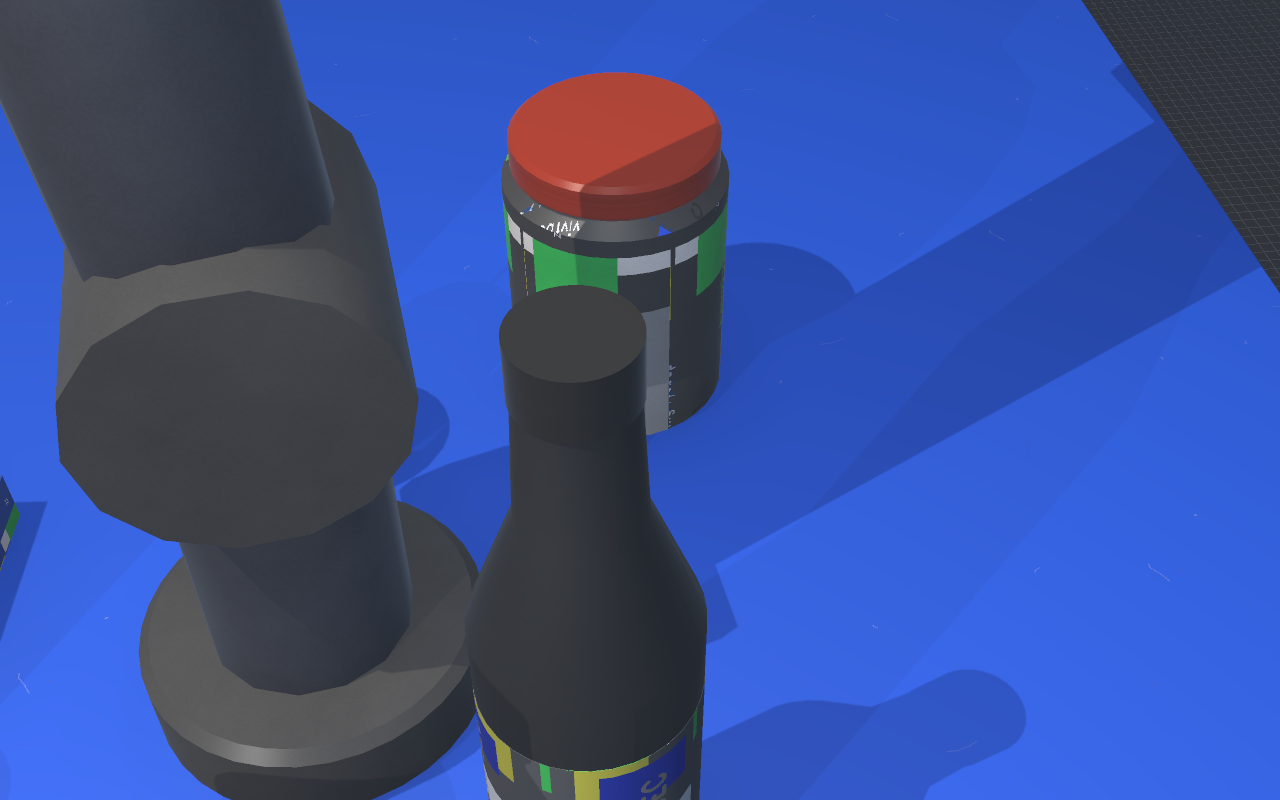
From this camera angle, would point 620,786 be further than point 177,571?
No

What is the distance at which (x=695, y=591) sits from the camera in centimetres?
35.3

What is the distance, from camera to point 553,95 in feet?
1.805

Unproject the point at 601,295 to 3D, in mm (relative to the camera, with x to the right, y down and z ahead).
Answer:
(-8, -22, 303)

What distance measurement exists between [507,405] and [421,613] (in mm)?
205

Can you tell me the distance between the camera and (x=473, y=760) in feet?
1.599

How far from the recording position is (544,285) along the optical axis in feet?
1.784

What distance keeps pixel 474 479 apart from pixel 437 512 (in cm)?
2.2

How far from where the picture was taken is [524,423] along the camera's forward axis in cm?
29.7

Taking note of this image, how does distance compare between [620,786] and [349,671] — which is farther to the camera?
[349,671]

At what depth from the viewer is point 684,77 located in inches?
31.26

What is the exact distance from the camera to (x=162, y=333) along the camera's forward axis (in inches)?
13.27

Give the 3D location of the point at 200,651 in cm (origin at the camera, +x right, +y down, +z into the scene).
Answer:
(-14.4, 8.3, 47.7)

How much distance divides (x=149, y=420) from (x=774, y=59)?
530 mm

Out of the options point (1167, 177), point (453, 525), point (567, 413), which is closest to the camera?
point (567, 413)

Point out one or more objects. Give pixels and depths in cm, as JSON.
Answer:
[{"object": "jar", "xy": [627, 217], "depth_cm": 51.5}]

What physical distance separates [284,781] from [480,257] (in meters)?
0.295

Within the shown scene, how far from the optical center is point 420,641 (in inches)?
18.89
